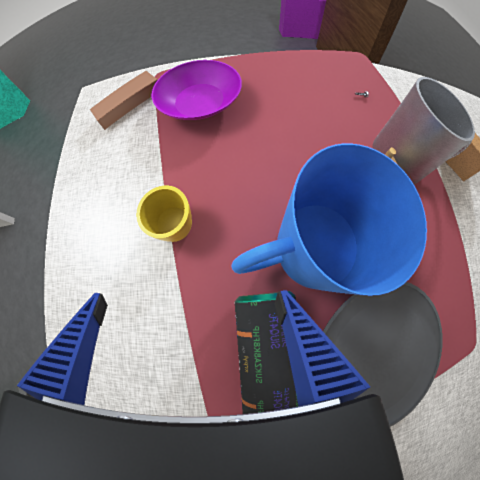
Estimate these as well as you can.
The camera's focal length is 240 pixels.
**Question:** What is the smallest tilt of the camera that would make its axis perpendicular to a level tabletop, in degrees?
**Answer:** Approximately 12 degrees

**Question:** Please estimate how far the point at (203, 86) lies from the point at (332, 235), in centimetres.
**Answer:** Approximately 25.4 cm

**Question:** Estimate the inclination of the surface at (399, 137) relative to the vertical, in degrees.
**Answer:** Approximately 0 degrees

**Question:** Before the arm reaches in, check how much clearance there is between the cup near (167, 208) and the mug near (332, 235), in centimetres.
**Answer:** Approximately 5.7 cm

